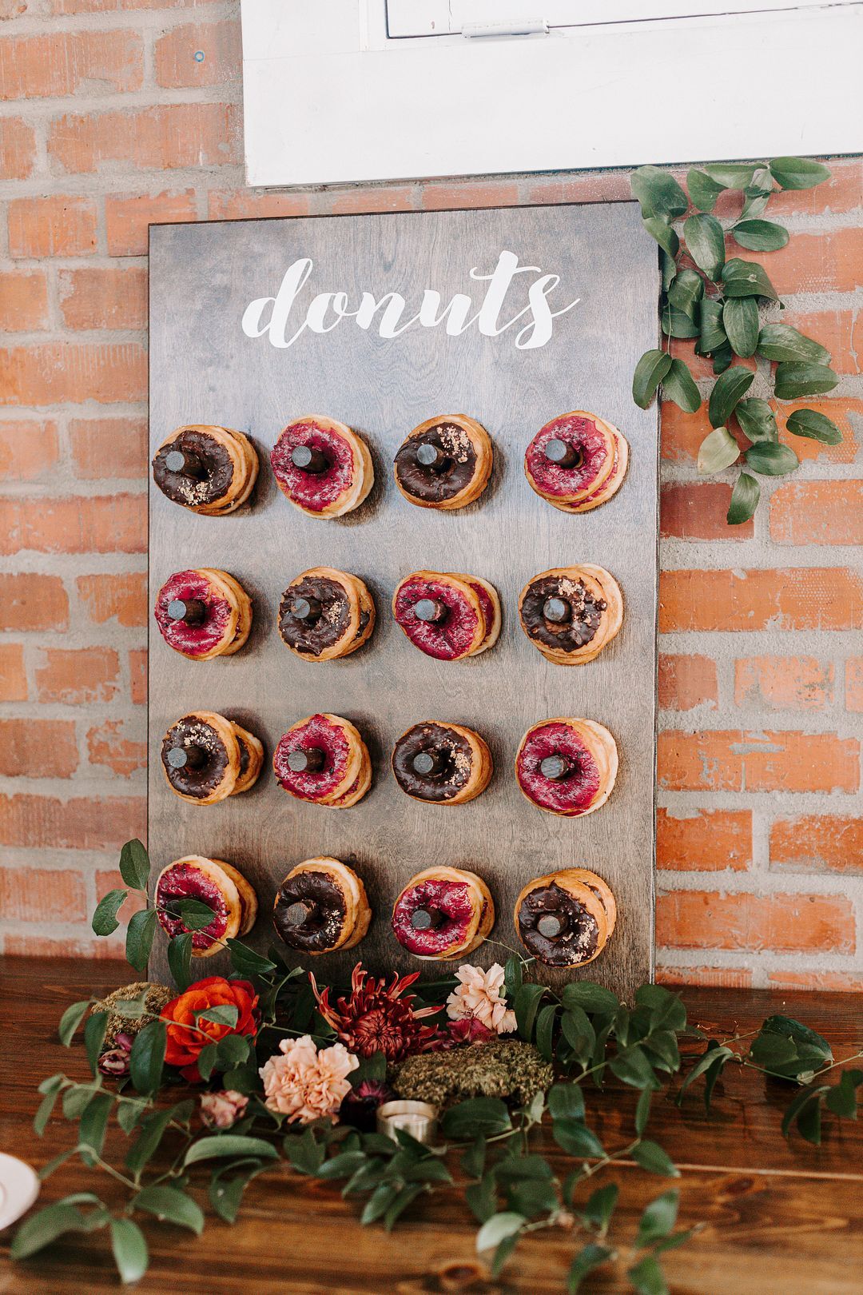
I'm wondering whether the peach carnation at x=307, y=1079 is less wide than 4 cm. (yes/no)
no
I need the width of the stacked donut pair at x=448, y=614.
7.6 cm
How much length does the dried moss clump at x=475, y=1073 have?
12.1 cm
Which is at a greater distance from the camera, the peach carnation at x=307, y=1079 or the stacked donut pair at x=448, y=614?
the stacked donut pair
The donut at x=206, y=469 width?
7.7 cm
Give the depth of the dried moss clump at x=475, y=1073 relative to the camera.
97.3 cm
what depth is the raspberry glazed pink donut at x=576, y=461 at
109.4 cm
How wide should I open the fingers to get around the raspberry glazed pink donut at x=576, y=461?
8.8 cm
